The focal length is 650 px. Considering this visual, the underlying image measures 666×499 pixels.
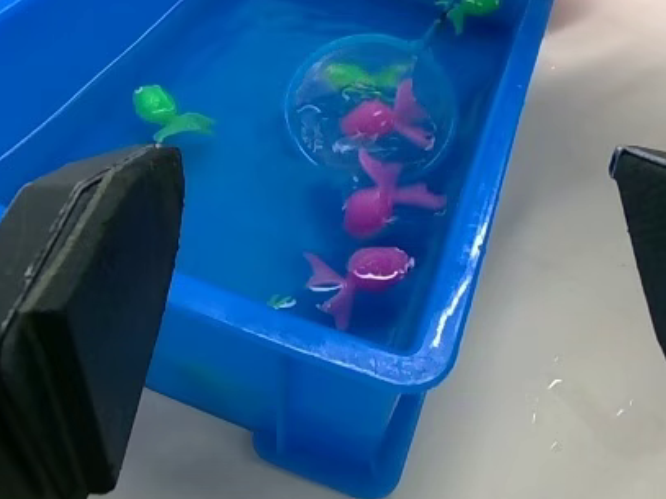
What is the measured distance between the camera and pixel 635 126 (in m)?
0.34

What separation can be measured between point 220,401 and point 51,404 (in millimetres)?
151

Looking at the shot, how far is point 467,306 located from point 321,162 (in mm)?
123

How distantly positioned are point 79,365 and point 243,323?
3.82 inches

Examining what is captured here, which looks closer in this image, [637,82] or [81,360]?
[81,360]

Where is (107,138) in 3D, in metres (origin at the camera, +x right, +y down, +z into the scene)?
(-0.097, -0.048, 0.277)

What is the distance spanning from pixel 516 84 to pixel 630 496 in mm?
143

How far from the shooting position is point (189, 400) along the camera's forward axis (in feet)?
0.72

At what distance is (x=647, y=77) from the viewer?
37.8 centimetres

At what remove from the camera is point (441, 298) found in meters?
0.17

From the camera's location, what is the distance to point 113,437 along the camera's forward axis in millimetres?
72

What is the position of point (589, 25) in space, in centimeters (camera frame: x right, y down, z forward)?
(17.1, -14.9, 41.0)

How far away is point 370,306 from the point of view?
0.773ft

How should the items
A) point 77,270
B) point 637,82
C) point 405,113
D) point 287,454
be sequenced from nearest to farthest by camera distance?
point 77,270 < point 287,454 < point 405,113 < point 637,82

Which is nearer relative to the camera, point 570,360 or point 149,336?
point 149,336

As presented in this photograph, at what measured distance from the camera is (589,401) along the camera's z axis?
9.22 inches

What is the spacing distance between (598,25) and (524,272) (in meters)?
0.24

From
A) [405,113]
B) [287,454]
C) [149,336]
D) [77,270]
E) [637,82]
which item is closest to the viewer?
[77,270]

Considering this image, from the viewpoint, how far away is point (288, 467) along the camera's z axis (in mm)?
209

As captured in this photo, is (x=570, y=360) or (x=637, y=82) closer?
(x=570, y=360)

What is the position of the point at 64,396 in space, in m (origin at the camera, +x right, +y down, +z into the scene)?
(-0.026, 0.014, 0.065)

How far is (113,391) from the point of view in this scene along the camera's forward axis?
2.80 inches

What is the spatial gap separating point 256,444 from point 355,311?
0.06 meters
